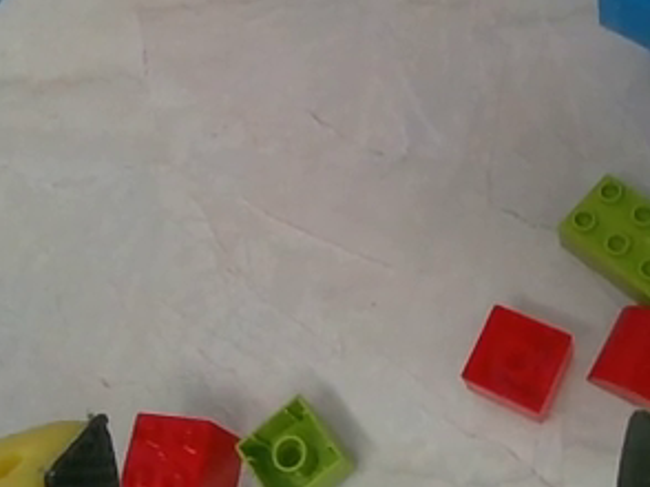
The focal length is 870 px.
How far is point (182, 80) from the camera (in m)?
0.466
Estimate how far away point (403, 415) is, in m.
0.346
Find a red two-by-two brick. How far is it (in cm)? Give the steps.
Position in the image: (182, 463)
Endpoints: (126, 451), (239, 475)
Size in pixels = √((239 − 126)² + (475 − 451)²) = 116 px
True size ≈ 4.5 cm
Depth = focal length × true size / size in pixels = 870 × 4.5 / 116 = 33.8 cm
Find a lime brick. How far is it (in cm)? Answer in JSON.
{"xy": [620, 233], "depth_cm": 33.8}
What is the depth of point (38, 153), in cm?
46.7
